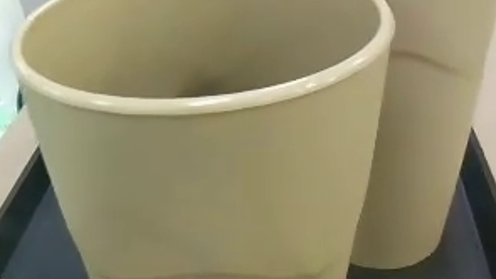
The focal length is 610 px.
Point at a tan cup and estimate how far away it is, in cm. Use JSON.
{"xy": [170, 52], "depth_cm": 18.1}
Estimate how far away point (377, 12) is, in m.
0.129
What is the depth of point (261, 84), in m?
0.182
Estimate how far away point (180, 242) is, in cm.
12.0
